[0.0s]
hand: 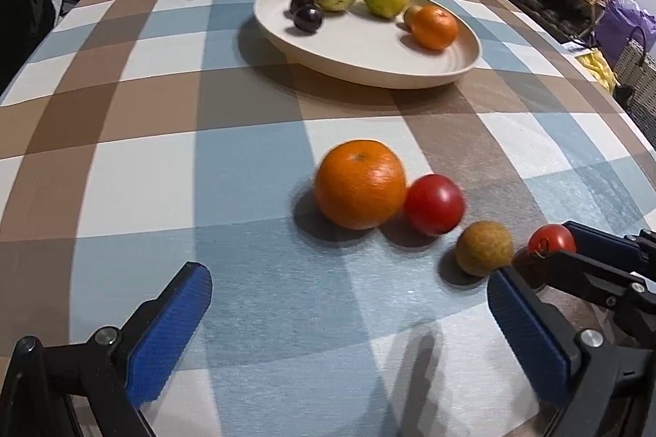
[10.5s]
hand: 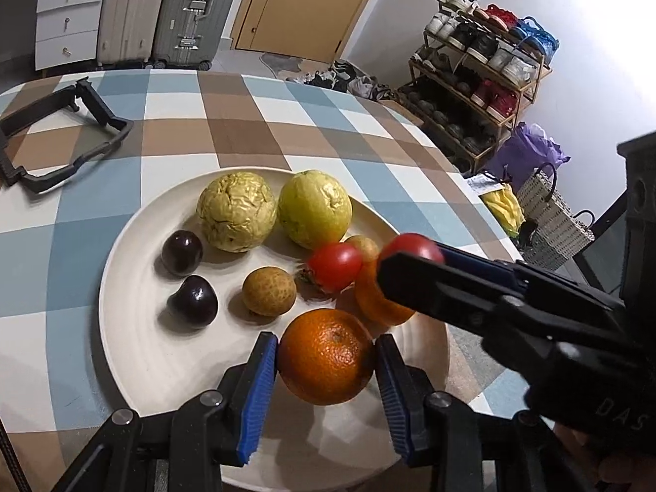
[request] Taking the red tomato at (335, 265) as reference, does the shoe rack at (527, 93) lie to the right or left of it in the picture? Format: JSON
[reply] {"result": "right"}
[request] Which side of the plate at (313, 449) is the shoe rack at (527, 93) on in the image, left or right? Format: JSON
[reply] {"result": "right"}
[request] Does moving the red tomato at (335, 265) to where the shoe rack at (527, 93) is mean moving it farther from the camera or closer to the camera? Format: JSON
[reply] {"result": "farther"}
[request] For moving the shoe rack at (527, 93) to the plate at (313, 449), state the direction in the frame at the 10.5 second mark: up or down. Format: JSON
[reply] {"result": "down"}
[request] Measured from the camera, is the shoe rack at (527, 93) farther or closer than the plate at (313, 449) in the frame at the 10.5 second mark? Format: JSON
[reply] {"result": "farther"}
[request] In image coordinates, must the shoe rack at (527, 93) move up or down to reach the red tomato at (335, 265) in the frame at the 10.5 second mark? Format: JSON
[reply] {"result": "down"}
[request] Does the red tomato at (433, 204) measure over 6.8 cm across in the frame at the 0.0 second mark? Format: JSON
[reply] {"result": false}
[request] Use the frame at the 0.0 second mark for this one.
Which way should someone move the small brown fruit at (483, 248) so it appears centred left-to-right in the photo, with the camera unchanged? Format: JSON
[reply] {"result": "left"}
